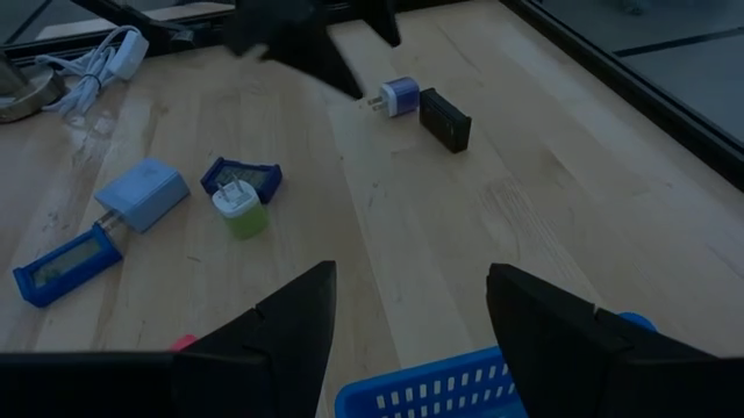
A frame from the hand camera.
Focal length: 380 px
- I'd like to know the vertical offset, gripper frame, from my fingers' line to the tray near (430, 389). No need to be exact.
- down 9 centimetres
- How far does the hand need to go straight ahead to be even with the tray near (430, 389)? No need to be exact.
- 4 centimetres
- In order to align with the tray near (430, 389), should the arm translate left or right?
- right
